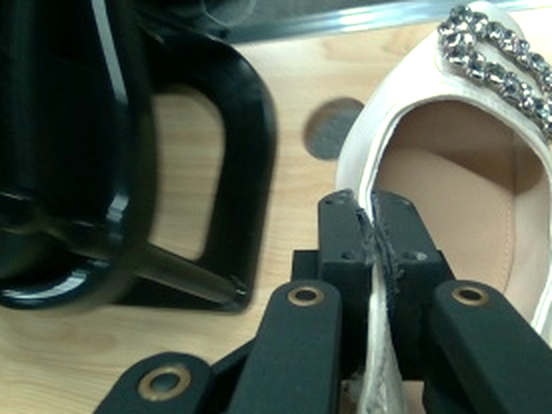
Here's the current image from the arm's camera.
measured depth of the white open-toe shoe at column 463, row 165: 6.1 in
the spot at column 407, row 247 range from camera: 3.3 in
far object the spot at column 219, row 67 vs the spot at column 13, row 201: The spot at column 219, row 67
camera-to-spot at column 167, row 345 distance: 11.4 in
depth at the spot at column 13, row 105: 6.7 in
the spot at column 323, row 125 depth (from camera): 12.0 in
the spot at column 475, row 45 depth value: 5.1 in
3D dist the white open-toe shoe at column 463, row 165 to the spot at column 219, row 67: 9.9 in
